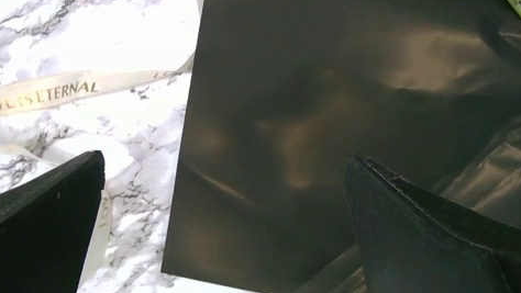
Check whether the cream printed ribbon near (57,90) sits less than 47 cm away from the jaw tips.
Yes.
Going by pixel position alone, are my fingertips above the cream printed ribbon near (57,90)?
No.
